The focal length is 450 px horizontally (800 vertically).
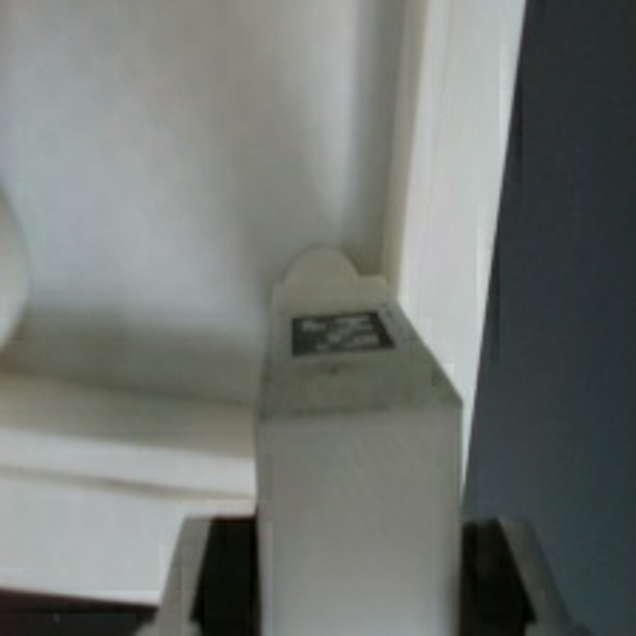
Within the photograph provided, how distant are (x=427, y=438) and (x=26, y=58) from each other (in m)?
0.14

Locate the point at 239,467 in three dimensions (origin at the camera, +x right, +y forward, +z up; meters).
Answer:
(-0.025, 0.134, -0.026)

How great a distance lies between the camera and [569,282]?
0.17 m

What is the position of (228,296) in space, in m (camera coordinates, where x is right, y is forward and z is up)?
(-0.032, 0.151, 0.003)

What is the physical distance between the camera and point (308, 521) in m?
0.07

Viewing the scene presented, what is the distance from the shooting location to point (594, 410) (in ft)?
0.57

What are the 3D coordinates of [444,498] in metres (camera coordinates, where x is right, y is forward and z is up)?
(0.018, 0.067, -0.016)

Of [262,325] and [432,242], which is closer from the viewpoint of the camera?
[432,242]

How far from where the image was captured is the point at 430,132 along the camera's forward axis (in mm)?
125

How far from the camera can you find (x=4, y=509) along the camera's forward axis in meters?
0.13

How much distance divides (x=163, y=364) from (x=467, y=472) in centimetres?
11.3

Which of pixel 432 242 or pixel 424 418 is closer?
pixel 424 418

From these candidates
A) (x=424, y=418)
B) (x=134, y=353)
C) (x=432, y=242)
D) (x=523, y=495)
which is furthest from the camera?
(x=523, y=495)

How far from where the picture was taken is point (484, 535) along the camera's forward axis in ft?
0.26

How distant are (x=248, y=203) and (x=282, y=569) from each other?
9.3 cm

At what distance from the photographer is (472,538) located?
78mm

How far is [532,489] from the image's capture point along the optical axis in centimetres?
17.5

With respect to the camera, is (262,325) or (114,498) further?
(262,325)

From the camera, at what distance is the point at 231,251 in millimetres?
150

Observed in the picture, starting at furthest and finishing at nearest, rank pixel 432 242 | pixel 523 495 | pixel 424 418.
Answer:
pixel 523 495
pixel 432 242
pixel 424 418

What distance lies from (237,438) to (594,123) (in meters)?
0.14

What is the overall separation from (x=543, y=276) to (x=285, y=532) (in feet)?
0.44

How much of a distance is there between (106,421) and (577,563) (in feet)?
0.58
